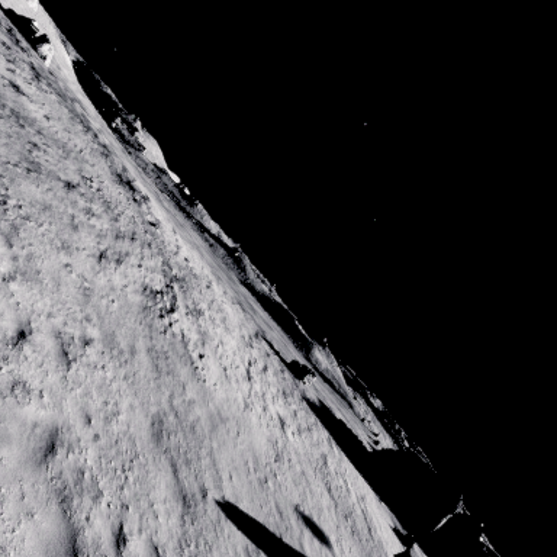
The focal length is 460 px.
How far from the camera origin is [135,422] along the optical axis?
32.9 feet

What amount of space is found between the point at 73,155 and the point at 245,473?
1349 centimetres

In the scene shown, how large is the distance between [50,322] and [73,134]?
13.9 m

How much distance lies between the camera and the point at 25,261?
391 inches

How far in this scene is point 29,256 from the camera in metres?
10.3

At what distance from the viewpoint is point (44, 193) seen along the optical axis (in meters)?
13.0

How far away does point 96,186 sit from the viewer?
722 inches

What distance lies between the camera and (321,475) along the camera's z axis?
24.3 metres

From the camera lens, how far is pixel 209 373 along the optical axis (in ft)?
56.1

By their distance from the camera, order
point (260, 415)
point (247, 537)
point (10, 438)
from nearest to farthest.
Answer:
1. point (10, 438)
2. point (247, 537)
3. point (260, 415)

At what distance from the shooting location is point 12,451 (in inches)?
245

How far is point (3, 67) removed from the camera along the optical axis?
57.8 ft

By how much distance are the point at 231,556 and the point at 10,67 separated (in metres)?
19.3

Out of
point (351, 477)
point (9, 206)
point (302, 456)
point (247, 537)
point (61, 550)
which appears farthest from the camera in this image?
point (351, 477)

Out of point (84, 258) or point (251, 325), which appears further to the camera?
point (251, 325)

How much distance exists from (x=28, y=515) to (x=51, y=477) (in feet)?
2.72

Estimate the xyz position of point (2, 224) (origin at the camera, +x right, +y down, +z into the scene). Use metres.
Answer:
(-5.97, -1.12, 9.95)

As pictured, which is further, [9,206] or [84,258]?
[84,258]

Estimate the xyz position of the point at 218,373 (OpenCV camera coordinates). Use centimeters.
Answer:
(-244, 386, 1806)

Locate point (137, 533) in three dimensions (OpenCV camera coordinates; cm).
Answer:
(-250, 449, 760)

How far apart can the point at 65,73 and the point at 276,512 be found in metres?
84.7

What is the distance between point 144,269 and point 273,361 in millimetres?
17097

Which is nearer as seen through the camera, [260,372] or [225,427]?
[225,427]
